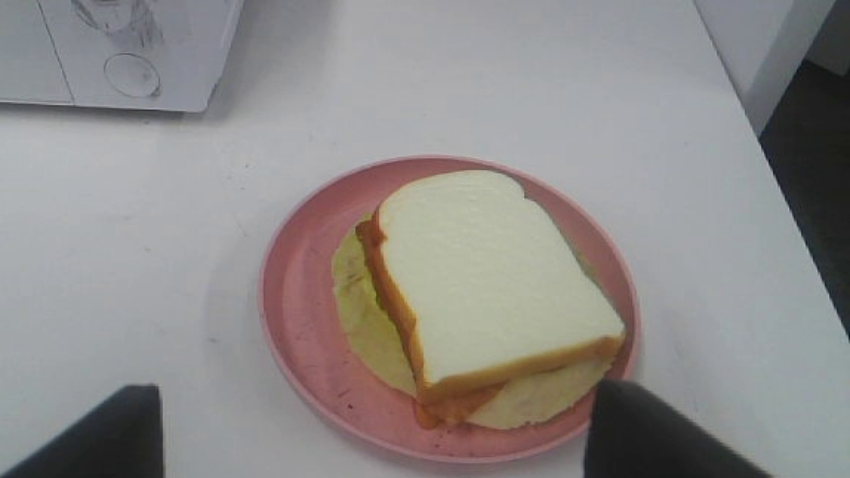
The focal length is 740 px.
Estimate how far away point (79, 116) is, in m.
0.544
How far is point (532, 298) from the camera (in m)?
0.371
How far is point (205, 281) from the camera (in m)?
0.444
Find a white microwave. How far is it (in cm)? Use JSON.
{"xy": [85, 12], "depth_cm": 45.1}
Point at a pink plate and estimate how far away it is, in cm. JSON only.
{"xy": [314, 357], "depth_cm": 40.0}
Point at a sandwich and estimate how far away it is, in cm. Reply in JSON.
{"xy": [470, 305], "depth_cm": 36.8}
